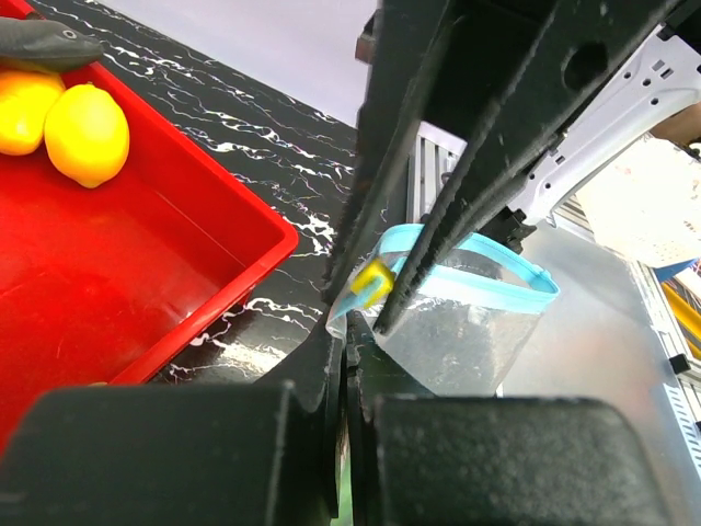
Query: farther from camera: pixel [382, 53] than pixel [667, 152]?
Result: no
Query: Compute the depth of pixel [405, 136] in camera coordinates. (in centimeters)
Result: 10.6
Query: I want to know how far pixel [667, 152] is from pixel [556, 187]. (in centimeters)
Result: 55.0
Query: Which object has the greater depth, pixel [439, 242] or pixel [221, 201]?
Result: pixel [221, 201]
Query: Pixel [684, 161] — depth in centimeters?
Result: 79.7
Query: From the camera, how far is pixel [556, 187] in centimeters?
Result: 42.8
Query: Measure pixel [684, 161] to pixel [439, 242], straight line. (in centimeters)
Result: 93.5
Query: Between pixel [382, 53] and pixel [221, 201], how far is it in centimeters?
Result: 33.5
